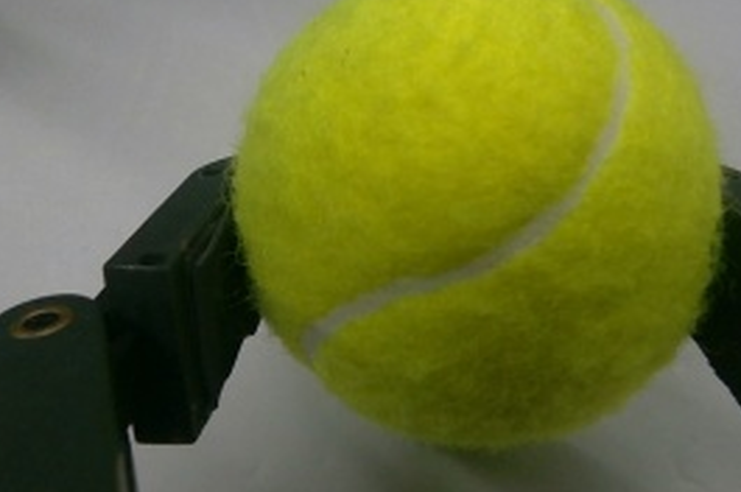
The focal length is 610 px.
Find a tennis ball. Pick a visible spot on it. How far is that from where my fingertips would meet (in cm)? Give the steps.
Where the fingertips would meet: pixel (460, 214), depth ≈ 11.2 cm
Tennis ball: pixel (476, 205), depth ≈ 4.9 cm
Ahead = object depth − fingertip depth = 4.9 − 11.2 = -6.3 cm
Right of the fingertips ≈ -0.4 cm
Down from the fingertips ≈ -0.4 cm
Distance = √(ahead² + right² + down²) = √((-6.3)² + (-0.4)² + (-0.4)²) = 6.3 cm
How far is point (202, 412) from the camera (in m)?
0.071
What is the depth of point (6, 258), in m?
0.158
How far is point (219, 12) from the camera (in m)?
0.240
